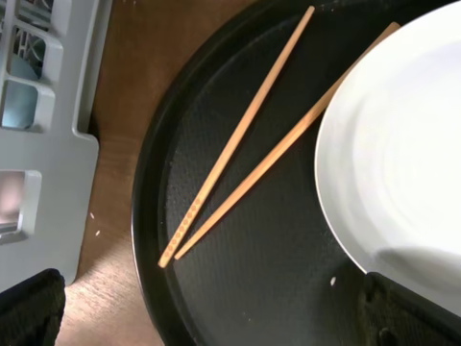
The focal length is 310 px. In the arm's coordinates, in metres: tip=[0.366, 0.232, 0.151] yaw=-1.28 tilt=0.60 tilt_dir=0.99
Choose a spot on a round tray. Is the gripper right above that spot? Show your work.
Round tray: at (248, 292)
Going straight down, the gripper lands at: (293, 222)
Gap right in the image ≈ -0.037 m
Gap up in the image ≈ -0.060 m
Image right, in the arm's axes = (cos(yaw), sin(yaw)) = (cos(-1.28), sin(-1.28)) = (0.287, -0.958)
Image up, in the arm's axes = (-sin(yaw), cos(yaw)) = (0.958, 0.287)
Move = gap right × image right + gap up × image up = -0.037 × (0.287, -0.958) + (-0.060) × (0.958, 0.287) = (-0.068, 0.018) m
New position = tip + move = (0.366, 0.232) + (-0.068, 0.018) = (0.298, 0.250) m
Distance to move = √((-0.068)² + 0.018²) = 0.070 m
Lined up (within 0.02 m)? 0.070 ≥ 0.02, so no
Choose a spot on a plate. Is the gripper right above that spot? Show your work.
Plate: at (419, 143)
Going straight down, the gripper lands at: (293, 222)
Gap right in the image ≈ 0.081 m
Gap up in the image ≈ 0.056 m
Image right, in the arm's axes = (cos(yaw), sin(yaw)) = (cos(-1.28), sin(-1.28)) = (0.287, -0.958)
Image up, in the arm's axes = (-sin(yaw), cos(yaw)) = (0.958, 0.287)
Move = gap right × image right + gap up × image up = 0.081 × (0.287, -0.958) + 0.056 × (0.958, 0.287) = (0.077, -0.062) m
New position = tip + move = (0.366, 0.232) + (0.077, -0.062) = (0.443, 0.170) m
Distance to move = √(0.077² + (-0.062)²) = 0.099 m
Lined up (within 0.02 m)? 0.099 ≥ 0.02, so no
